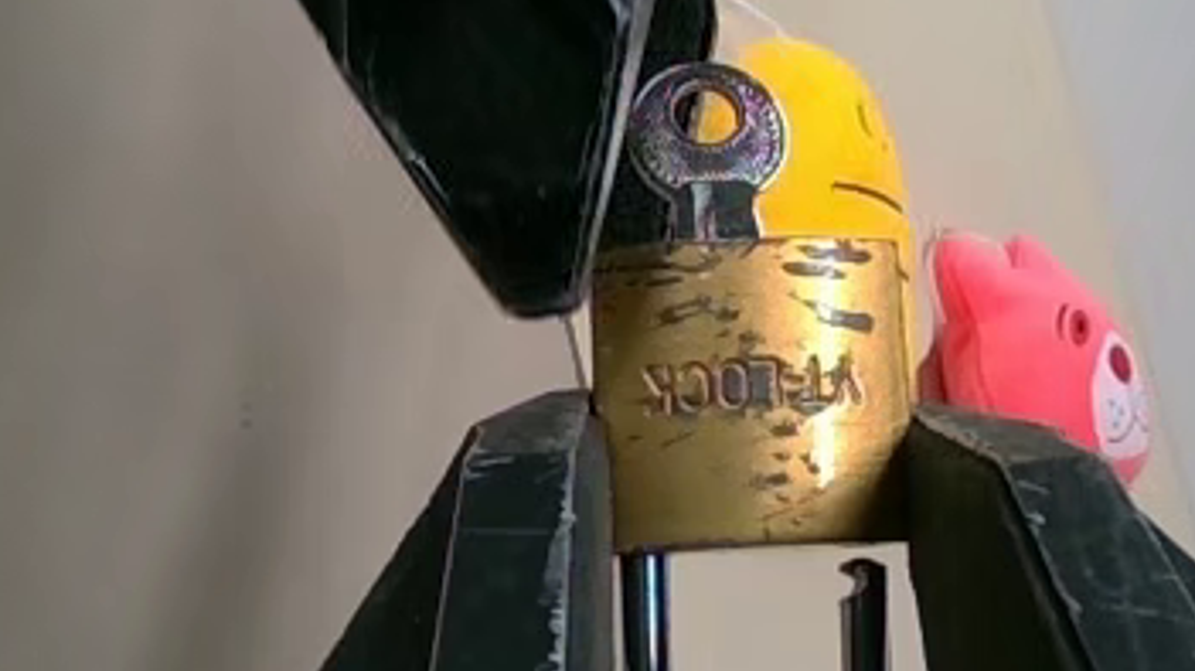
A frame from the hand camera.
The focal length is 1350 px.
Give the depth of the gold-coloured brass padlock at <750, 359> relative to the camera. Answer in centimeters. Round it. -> ~10cm
